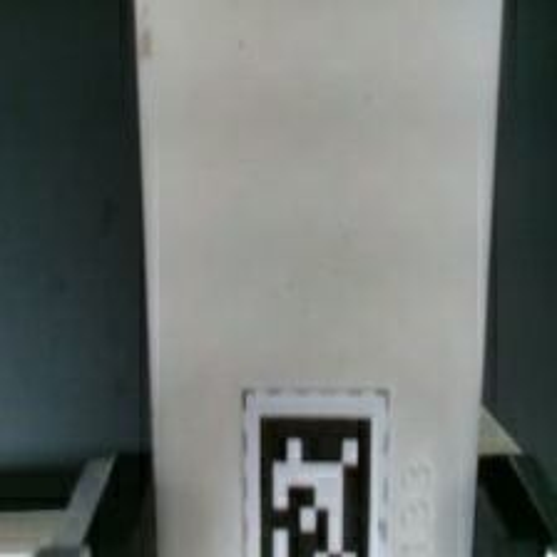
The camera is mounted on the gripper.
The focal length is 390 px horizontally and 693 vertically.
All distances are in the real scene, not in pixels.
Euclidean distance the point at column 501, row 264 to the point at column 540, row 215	33 mm
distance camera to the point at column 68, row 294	253 mm
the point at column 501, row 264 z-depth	270 mm
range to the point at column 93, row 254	252 mm
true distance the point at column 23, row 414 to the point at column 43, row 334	34 mm
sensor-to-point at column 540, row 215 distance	269 mm
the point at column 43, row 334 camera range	254 mm
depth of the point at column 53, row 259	250 mm
